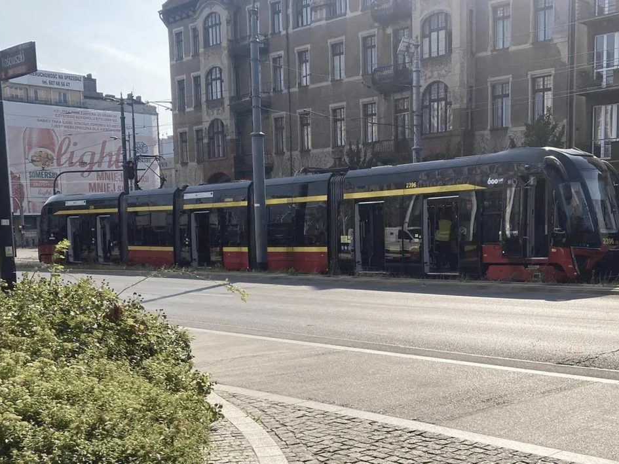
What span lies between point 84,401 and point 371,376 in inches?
172

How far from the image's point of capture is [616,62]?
2948 centimetres

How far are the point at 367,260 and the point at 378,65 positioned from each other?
1958 cm

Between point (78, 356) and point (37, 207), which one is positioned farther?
point (37, 207)

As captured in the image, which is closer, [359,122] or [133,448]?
[133,448]

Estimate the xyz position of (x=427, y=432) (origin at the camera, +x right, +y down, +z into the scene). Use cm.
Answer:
(99, 169, 540)

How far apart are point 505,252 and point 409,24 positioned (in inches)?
870

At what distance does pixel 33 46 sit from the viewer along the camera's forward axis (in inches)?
317

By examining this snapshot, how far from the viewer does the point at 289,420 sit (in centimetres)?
589

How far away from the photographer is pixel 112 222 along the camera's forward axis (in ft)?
102

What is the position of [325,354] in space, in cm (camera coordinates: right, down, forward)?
(23, 172, 904)

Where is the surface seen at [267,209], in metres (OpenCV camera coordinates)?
(-1.57, -0.84, 24.16)

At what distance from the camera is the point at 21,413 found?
3.50 meters

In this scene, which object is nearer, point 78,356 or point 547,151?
point 78,356

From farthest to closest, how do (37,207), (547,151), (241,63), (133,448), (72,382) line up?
(37,207)
(241,63)
(547,151)
(72,382)
(133,448)

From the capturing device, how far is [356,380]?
7415 millimetres

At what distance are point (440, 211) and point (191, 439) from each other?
15569 mm

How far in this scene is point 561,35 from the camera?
3013cm

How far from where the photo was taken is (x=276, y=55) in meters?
43.2

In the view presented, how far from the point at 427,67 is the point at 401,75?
68.3 inches

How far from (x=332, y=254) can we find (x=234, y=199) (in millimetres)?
5655

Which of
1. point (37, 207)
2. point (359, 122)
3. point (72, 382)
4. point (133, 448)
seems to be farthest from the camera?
point (37, 207)

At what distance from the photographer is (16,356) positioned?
4.44 meters
